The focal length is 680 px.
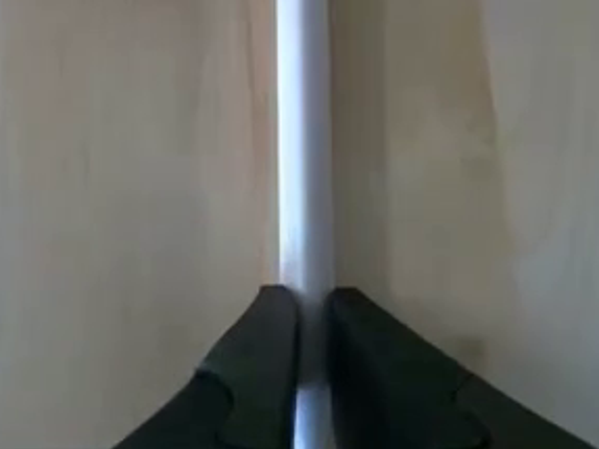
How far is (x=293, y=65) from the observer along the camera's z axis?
0.117 metres

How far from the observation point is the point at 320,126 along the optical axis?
116mm

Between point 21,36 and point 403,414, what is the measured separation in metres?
0.093

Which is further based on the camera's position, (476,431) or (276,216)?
(276,216)

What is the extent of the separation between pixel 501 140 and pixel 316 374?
0.175ft

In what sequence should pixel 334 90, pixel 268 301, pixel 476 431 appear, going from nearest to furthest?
pixel 476 431 → pixel 268 301 → pixel 334 90

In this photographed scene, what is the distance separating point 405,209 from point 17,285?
0.067 m

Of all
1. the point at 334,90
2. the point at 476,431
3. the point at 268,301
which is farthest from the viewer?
the point at 334,90

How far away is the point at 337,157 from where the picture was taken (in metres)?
0.119

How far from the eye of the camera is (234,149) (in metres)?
0.118

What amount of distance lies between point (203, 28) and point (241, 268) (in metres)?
0.044

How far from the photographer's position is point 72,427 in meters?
0.108

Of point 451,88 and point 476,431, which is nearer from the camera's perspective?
point 476,431

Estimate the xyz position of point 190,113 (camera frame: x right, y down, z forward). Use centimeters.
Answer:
(-1.9, -2.0, 11.8)

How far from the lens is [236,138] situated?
118mm

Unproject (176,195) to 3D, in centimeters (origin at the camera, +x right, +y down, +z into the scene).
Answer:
(-2.1, -0.5, 11.5)

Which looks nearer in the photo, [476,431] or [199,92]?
[476,431]

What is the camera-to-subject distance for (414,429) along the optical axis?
0.066m

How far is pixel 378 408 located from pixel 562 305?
0.186ft

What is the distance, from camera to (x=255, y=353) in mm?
80

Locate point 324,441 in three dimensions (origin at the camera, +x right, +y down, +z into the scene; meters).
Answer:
(0.004, 0.034, 0.109)

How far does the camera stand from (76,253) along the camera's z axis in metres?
0.112
